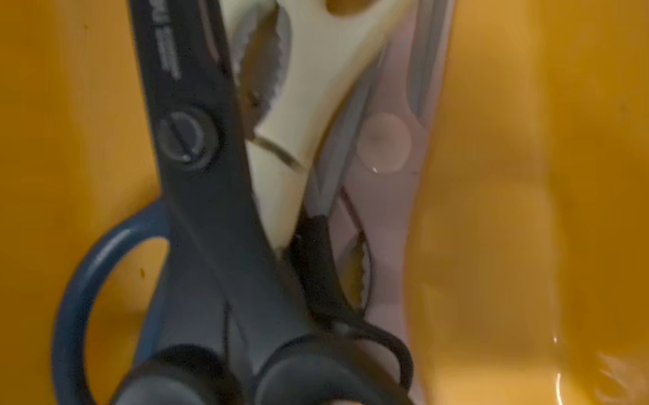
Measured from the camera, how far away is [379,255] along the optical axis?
14.4 centimetres

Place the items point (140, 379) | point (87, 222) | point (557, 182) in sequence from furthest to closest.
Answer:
point (87, 222) > point (557, 182) > point (140, 379)

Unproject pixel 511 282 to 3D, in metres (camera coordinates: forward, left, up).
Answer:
(0.142, -0.059, -0.023)

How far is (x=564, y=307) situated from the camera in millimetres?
137

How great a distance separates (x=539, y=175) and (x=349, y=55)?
65 millimetres

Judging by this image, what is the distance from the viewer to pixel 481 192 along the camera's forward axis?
0.145 m

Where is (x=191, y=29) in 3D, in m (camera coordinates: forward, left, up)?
(0.097, 0.021, 0.027)

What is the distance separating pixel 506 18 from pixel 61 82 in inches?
5.01

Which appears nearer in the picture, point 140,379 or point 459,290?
point 140,379

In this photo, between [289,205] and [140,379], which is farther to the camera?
[289,205]

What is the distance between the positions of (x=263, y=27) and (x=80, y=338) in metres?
0.086

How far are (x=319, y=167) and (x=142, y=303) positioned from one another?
0.239 ft

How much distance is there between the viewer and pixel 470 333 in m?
0.144

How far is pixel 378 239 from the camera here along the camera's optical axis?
0.470ft

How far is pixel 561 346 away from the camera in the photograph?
0.138 meters

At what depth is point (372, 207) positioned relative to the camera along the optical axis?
5.64 inches

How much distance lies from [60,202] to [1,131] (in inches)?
0.79

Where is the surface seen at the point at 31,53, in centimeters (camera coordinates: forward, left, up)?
(15.4, 7.2, 3.4)

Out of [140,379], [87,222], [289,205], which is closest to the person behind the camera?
[140,379]

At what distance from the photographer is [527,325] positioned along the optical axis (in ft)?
0.463

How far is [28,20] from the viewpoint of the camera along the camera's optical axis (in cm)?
15.5

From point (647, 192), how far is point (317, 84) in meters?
0.079

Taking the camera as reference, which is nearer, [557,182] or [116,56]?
[557,182]
